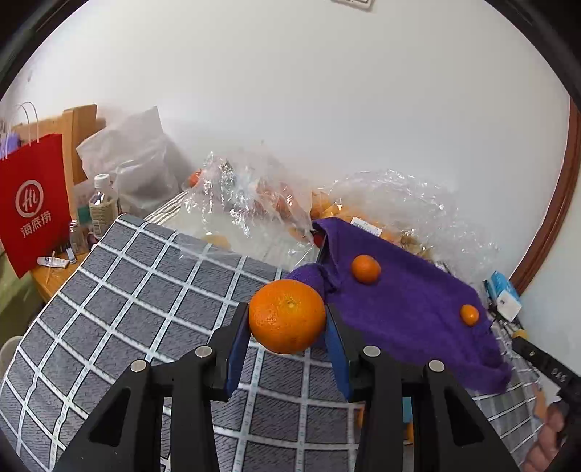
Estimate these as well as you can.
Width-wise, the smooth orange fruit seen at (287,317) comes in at 37mm.
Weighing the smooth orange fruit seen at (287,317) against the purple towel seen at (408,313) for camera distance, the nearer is the smooth orange fruit.
